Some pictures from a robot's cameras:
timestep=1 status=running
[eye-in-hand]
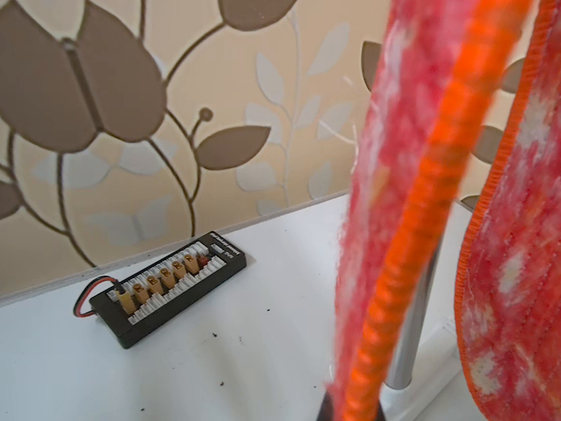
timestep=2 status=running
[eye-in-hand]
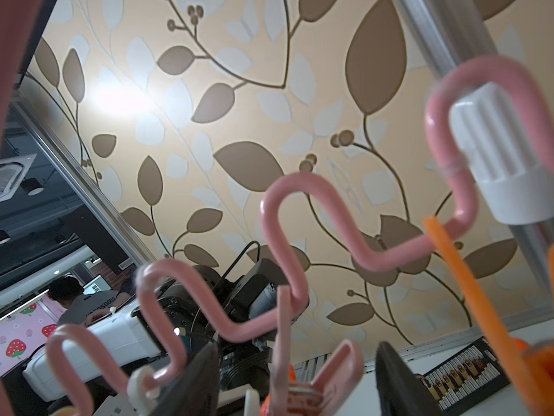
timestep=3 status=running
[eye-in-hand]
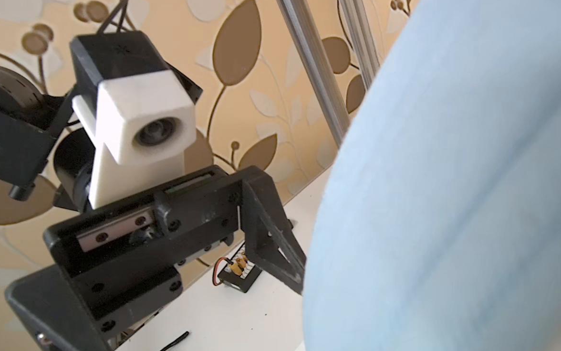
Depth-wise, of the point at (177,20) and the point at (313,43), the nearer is the point at (313,43).
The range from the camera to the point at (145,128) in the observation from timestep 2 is 602mm.
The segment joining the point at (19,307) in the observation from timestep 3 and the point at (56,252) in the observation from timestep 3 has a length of 29mm.
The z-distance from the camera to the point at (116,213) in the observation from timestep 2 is 729mm.
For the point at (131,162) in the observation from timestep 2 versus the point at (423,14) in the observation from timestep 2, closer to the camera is the point at (423,14) in the observation from timestep 2.
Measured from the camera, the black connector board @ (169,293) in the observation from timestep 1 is 375mm away.
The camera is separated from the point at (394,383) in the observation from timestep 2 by 78mm.
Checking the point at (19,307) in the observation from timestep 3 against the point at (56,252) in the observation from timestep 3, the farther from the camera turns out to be the point at (56,252) in the observation from timestep 3.
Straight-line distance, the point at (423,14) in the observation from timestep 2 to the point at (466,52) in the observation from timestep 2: 20mm.
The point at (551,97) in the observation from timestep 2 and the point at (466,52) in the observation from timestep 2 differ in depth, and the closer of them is the point at (466,52) in the observation from timestep 2.
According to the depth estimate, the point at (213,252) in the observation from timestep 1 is 421mm from the camera.
